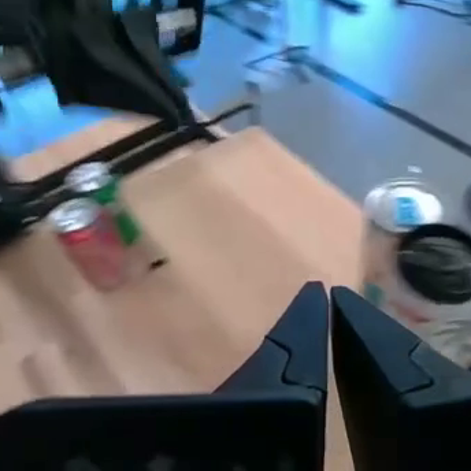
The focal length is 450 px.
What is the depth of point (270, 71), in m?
2.564
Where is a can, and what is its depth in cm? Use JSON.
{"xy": [82, 223], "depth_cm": 52.5}
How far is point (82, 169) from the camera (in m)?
0.579
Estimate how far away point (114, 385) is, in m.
0.517
